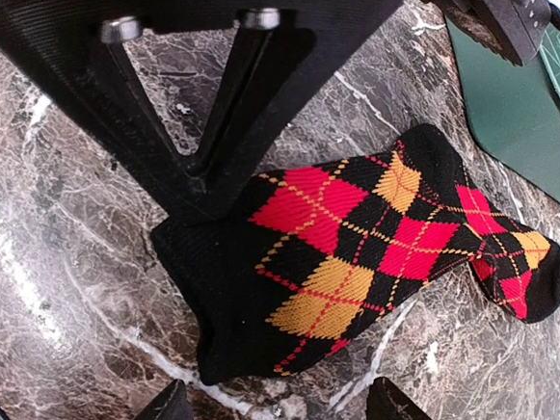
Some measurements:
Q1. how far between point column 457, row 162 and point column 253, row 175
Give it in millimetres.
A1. 112 millimetres or so.

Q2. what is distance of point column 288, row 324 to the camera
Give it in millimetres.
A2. Its depth is about 114 millimetres.

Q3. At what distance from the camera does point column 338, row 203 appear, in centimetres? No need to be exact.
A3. Estimated at 12 centimetres.

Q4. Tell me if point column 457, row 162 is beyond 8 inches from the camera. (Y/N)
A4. N

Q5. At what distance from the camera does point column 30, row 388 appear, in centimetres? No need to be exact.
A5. Depth: 8 centimetres.

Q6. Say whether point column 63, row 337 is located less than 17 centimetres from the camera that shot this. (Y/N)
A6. Y

